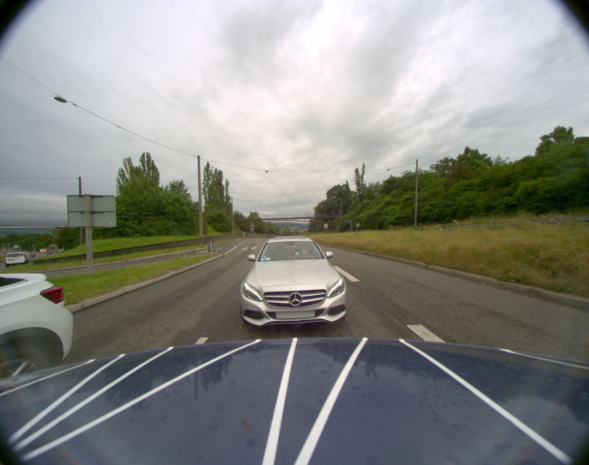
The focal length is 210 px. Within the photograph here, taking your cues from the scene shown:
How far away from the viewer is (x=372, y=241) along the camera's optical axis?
46.7 ft

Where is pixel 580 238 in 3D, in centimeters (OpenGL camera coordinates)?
(714, -8, -519)

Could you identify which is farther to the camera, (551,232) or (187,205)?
(187,205)

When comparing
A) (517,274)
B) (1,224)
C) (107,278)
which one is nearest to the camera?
(517,274)

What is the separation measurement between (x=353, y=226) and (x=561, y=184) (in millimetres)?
40601

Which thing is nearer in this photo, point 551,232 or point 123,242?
point 551,232

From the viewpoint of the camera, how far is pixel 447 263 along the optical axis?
7521mm

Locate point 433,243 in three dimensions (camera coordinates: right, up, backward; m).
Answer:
(6.42, -0.43, -9.66)

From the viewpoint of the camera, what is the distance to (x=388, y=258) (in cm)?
1109

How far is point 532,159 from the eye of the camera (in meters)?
23.1

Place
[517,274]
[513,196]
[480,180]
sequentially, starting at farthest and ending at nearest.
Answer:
[480,180]
[513,196]
[517,274]

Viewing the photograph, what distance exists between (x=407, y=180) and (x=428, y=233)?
4672 centimetres

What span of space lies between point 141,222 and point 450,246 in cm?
3332

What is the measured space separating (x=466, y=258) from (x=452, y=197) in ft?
92.0

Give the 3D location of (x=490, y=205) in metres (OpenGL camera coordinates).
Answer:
(21.74, 3.31, -23.06)

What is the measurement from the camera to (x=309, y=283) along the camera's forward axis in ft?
10.9

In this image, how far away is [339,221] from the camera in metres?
69.7

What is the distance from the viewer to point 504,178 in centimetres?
2422

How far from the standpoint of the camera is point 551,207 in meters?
18.5

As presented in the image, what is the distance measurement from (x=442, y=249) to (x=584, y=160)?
83.3 ft

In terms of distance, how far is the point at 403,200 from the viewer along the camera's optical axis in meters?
41.1

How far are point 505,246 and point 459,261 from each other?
1.29 metres
